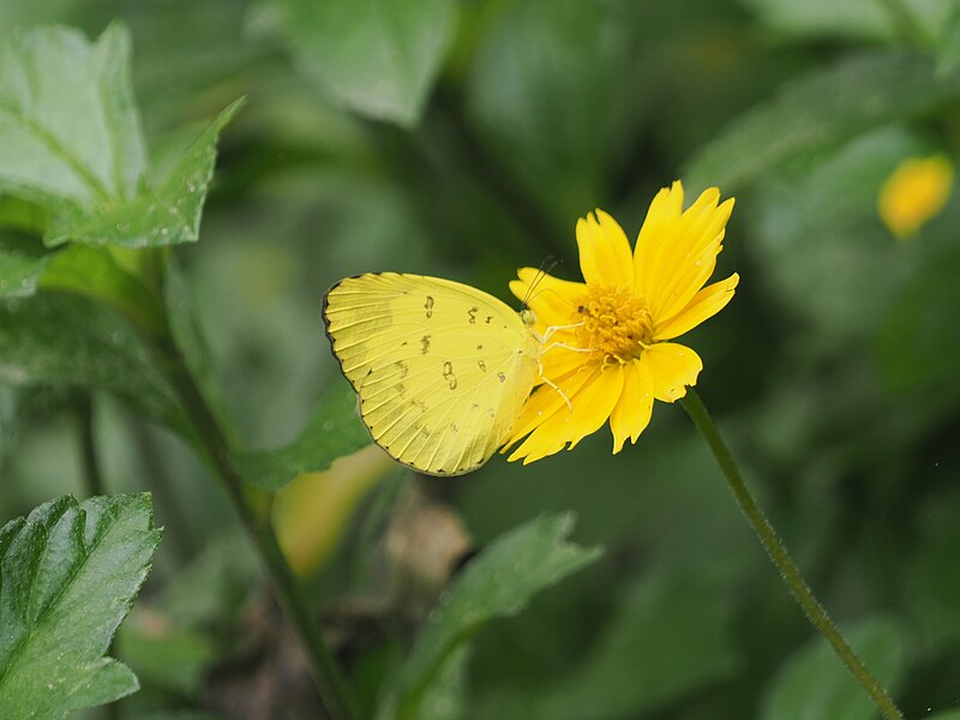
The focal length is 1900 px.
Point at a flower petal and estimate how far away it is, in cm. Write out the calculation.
Pixel: (678, 247)
Endpoints: (653, 316), (707, 189)
Size in the image = √((707 - 653)² + (316 - 189)²) = 138 px
Real size ≈ 1.3 cm
Depth = focal length × real size / size in the image = 1900 × 1.3 / 138 = 17.9 cm
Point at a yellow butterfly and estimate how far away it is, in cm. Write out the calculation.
Pixel: (433, 366)
Endpoints: (340, 282), (508, 433)
Size in the image = √((508 - 340)² + (433 - 282)²) = 226 px
Real size ≈ 2.3 cm
Depth = focal length × real size / size in the image = 1900 × 2.3 / 226 = 19.3 cm
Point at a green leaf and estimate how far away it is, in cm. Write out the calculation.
Pixel: (153, 205)
Endpoints: (49, 244), (241, 105)
Size in the image = √((241 - 49)² + (244 - 105)²) = 237 px
Real size ≈ 2.4 cm
Depth = focal length × real size / size in the image = 1900 × 2.4 / 237 = 19.2 cm
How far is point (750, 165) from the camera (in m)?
0.246
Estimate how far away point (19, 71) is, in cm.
21.8
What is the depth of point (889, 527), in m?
0.290
